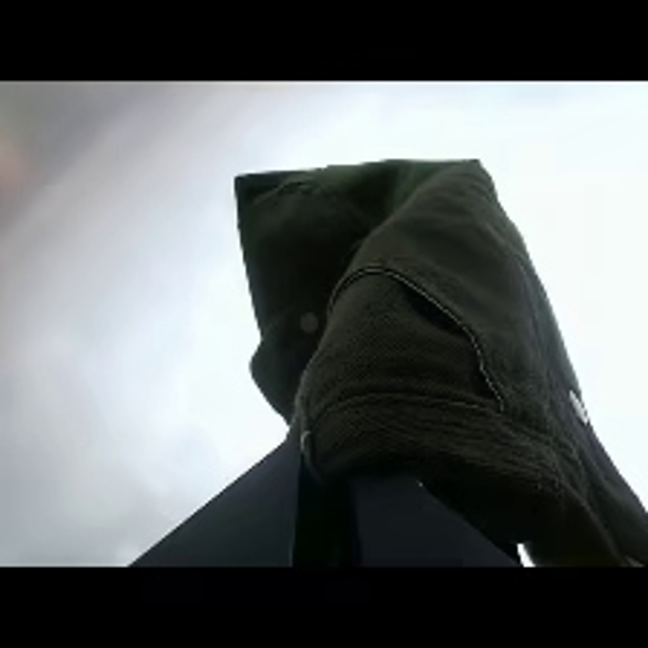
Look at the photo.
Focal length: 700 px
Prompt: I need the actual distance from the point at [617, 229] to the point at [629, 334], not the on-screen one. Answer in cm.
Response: 6.7 cm

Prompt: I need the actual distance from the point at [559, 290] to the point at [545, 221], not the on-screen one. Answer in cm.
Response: 4.7 cm

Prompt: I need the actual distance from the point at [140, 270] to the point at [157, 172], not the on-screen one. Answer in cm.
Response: 6.2 cm

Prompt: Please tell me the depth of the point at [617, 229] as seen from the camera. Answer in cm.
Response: 44.2 cm

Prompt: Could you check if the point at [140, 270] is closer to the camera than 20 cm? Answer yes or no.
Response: No

